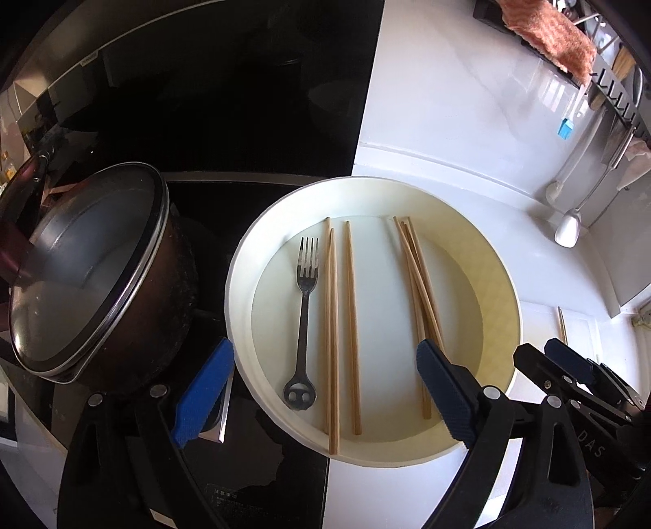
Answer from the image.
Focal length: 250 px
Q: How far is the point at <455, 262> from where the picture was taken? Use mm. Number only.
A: 295
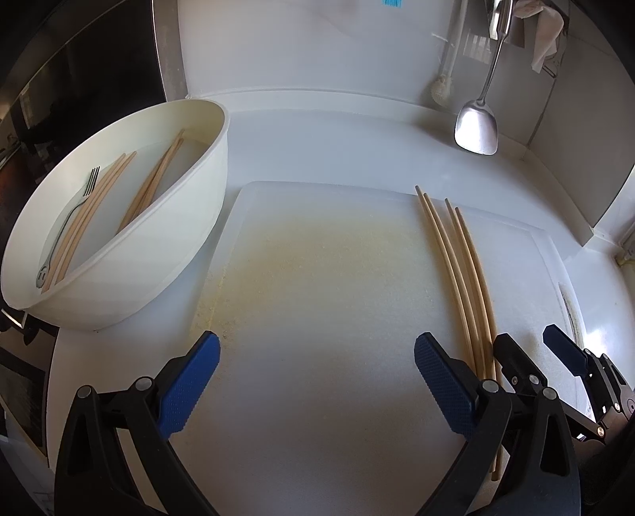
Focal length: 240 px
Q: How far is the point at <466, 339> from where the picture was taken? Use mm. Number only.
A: 135
